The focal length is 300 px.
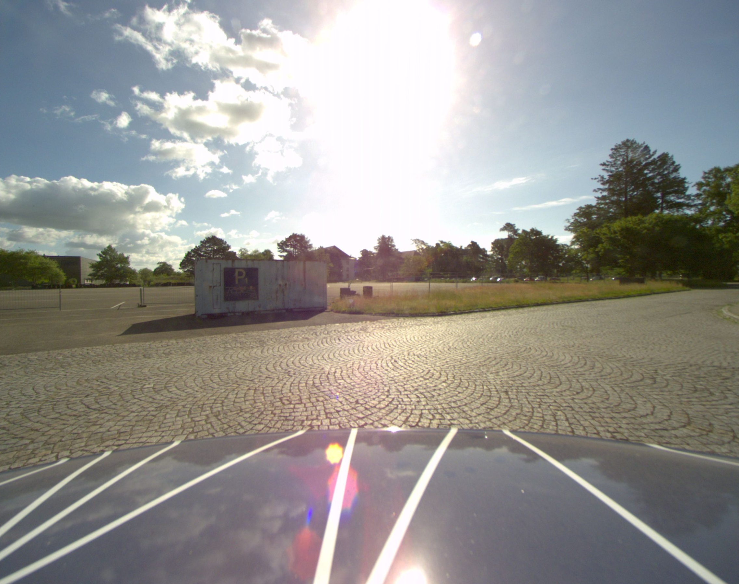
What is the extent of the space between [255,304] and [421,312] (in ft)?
25.3

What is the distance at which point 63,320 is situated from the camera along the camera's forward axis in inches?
494

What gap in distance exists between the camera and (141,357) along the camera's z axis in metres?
6.80

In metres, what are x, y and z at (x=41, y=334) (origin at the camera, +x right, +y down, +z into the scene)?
(-11.04, 1.42, 9.36)

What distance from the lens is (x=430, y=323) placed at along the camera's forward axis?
1233 centimetres

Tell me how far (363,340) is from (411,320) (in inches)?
180

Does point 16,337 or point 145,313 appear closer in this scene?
point 16,337

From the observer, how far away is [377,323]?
12.1 m

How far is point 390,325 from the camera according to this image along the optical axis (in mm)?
12061

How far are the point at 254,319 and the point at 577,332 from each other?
1189cm

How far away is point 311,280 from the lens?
14790mm

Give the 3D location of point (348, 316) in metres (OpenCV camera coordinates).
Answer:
(-1.06, 1.15, 13.80)

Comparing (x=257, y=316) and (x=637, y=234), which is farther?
(x=637, y=234)

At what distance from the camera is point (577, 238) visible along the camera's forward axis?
5631cm

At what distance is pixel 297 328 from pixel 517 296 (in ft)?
57.9

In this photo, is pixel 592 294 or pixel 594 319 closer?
pixel 594 319

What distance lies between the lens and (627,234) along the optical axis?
47.4 meters

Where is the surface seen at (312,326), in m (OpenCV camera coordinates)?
(-2.17, 1.27, 10.99)

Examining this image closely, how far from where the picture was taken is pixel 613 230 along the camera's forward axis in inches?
1948

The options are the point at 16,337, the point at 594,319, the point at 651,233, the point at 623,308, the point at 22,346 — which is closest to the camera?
the point at 22,346

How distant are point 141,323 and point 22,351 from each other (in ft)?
14.7

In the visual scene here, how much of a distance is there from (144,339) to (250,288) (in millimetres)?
5042

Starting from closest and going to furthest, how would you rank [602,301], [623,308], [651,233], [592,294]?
[623,308] → [602,301] → [592,294] → [651,233]
